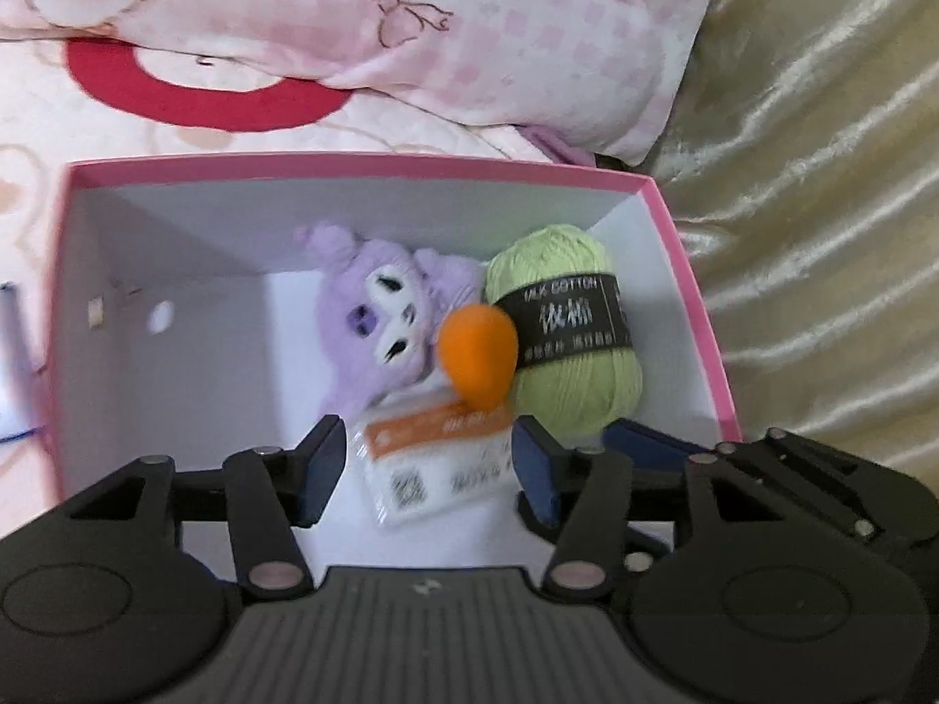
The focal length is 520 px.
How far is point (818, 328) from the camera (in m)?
0.448
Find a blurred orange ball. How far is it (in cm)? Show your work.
Location: (480, 357)
Endpoints: (477, 304), (477, 412)
Size in pixels = 412 - 304 = 108 px
True size ~ 5.3 cm
Distance = focal length * true size / size in pixels = 520 * 5.3 / 108 = 25.5 cm
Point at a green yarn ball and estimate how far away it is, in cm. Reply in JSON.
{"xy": [570, 323], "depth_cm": 24.9}
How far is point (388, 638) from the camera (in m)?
0.049
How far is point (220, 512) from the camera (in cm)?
8.4
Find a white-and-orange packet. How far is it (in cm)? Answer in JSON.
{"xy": [439, 461], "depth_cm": 23.7}
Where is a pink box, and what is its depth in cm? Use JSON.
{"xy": [63, 295], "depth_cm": 14.6}
